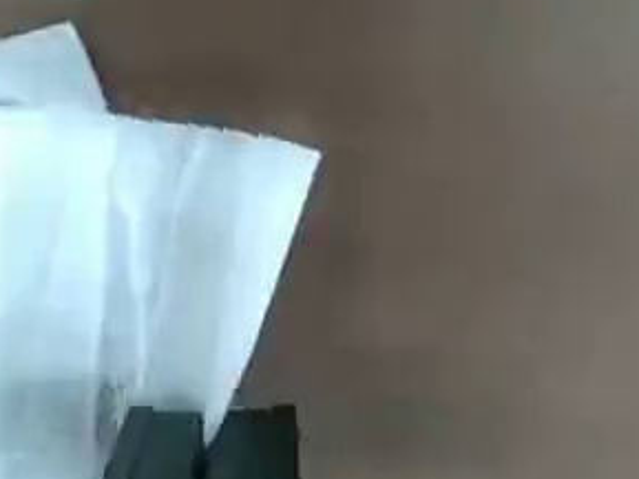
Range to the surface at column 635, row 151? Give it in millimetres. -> Looks like 163 mm.
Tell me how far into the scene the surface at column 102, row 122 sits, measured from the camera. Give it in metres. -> About 0.151 m.
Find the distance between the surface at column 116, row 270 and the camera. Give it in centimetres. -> 15.5 cm.
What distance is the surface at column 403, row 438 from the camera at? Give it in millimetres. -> Maybe 187 mm.
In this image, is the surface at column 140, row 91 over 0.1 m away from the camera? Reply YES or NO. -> YES
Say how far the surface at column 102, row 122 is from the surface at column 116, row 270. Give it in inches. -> The distance is about 1.1 in.
